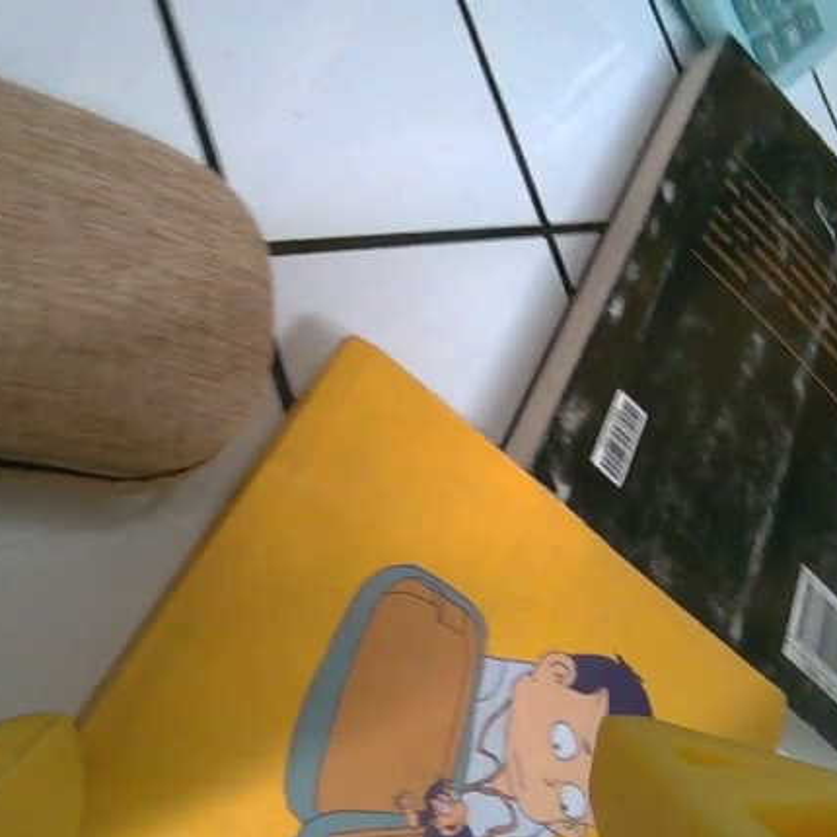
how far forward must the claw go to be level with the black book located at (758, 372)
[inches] approximately 6 inches
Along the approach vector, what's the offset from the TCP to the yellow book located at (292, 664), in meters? approximately 0.04 meters
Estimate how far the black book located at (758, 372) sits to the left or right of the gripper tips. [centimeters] 13 centimeters right
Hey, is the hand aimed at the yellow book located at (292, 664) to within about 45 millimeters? yes
